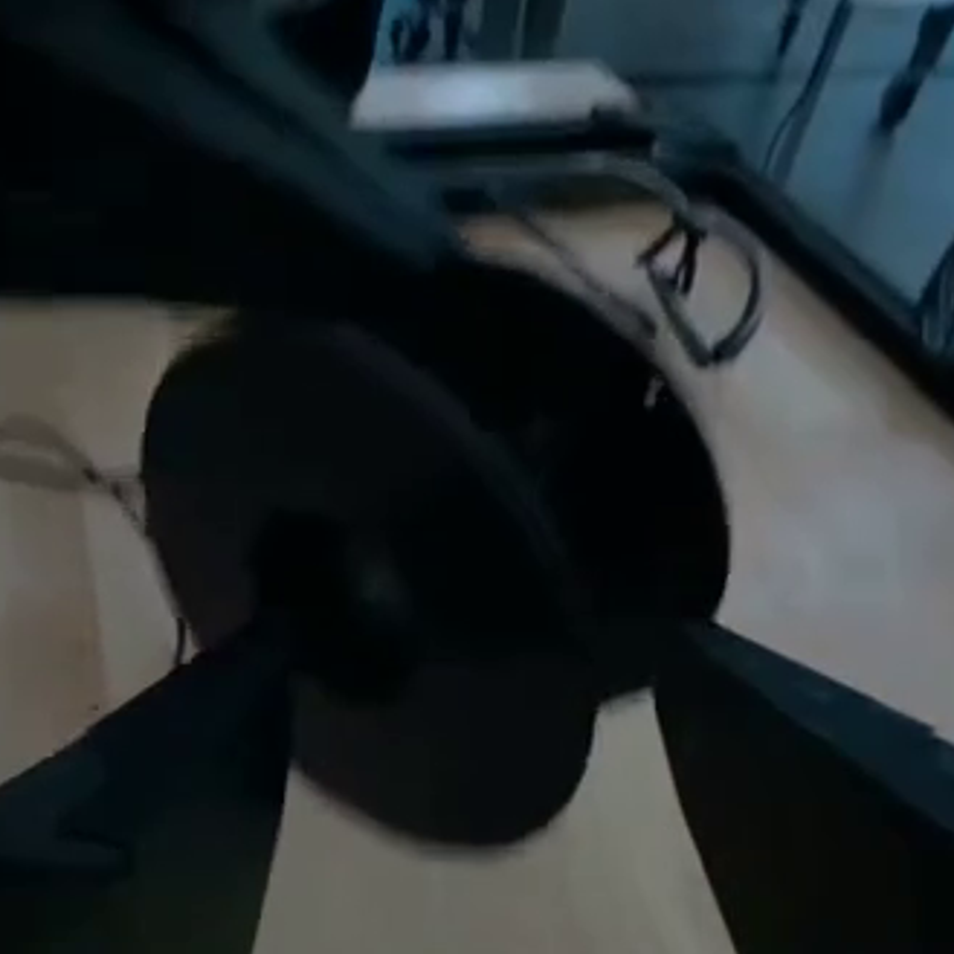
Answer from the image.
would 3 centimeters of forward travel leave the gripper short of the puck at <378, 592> No.
